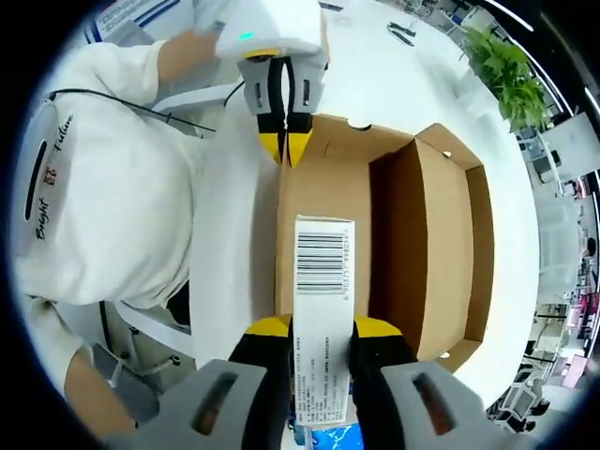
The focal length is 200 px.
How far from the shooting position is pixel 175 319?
267 mm

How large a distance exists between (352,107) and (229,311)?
382mm

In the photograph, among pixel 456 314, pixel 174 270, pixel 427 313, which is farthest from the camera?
pixel 174 270

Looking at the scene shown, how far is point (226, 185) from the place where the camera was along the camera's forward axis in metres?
0.24

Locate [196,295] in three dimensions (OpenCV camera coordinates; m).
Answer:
(-0.158, 0.089, 0.216)

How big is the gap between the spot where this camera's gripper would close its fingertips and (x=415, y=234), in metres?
0.14

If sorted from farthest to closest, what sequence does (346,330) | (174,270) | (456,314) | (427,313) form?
1. (174,270)
2. (456,314)
3. (427,313)
4. (346,330)

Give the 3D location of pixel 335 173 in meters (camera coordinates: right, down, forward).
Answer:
(0.028, -0.079, 0.274)

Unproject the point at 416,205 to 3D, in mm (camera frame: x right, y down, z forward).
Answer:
(117, -27, 207)

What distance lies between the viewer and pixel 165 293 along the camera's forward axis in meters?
0.26

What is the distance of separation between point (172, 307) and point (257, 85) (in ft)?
1.22

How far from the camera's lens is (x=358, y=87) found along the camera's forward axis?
0.32 meters

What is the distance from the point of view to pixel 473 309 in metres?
0.22

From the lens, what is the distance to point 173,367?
77.7cm

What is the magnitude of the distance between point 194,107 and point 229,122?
0.21 metres

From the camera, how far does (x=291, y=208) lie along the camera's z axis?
256 millimetres

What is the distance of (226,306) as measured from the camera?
22.2 centimetres

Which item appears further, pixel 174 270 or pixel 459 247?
pixel 174 270

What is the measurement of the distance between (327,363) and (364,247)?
0.20 metres

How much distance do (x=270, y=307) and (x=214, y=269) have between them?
8.7 centimetres

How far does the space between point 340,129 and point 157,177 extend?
270mm

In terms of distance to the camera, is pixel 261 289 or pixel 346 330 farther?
pixel 261 289

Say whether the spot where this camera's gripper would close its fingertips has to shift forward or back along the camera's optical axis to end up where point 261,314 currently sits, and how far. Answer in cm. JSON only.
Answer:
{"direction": "forward", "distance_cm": 10.1}

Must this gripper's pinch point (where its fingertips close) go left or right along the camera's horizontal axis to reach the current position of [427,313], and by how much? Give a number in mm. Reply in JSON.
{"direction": "right", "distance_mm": 111}

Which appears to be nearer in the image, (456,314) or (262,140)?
(262,140)

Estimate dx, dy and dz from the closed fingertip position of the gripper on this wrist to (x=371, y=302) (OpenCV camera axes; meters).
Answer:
(0.067, 0.047, 0.127)

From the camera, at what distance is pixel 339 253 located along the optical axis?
86mm
